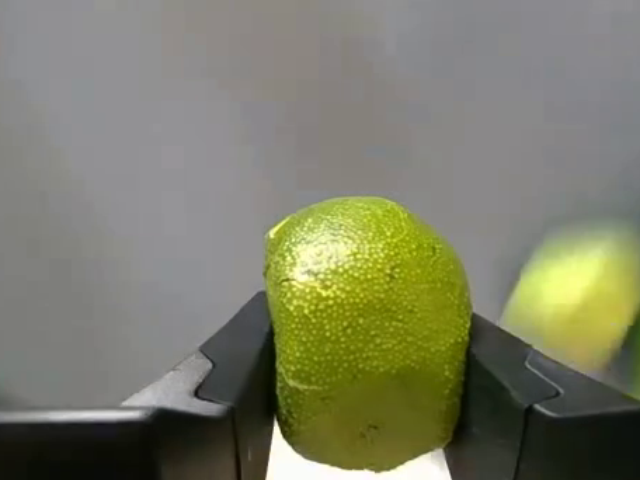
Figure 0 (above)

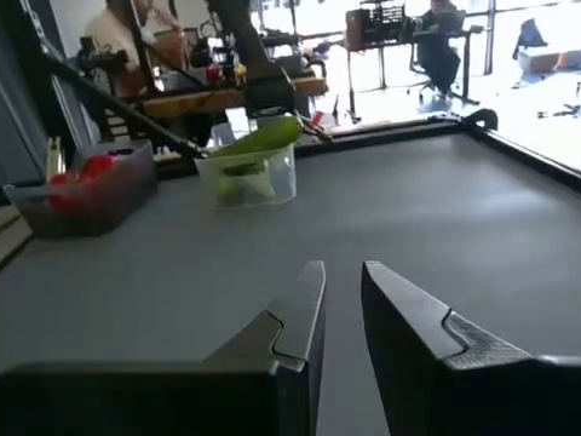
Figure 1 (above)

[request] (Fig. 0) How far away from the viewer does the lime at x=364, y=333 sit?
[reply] 2.9 in.
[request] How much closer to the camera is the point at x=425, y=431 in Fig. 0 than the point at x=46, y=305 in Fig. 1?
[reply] 12.9 in.
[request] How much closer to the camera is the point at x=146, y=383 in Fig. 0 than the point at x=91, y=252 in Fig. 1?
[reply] 8.0 in.
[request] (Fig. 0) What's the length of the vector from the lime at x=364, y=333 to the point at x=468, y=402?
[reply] 0.9 in.
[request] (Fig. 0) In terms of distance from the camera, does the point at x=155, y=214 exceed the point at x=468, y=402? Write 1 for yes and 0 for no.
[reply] 1
